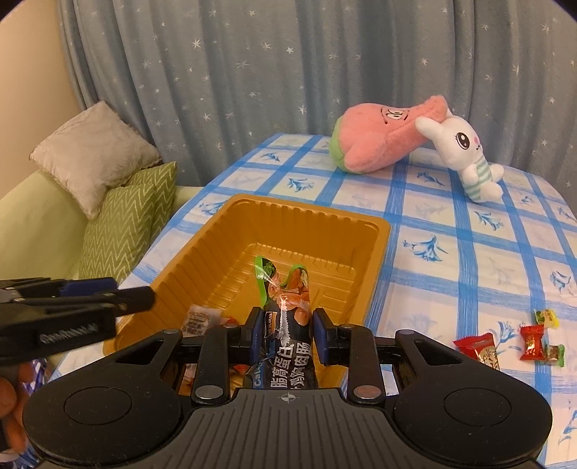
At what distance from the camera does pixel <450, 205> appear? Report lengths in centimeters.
Roughly 40.2 centimeters
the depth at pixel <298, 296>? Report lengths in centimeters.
Roughly 14.4 centimeters
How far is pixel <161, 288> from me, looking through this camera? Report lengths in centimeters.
Roughly 26.6 centimeters
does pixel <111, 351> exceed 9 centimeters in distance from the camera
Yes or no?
Yes
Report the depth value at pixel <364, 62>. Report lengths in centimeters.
Roughly 56.2 centimeters
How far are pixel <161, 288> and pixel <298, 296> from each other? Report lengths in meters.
Roughly 0.187 meters
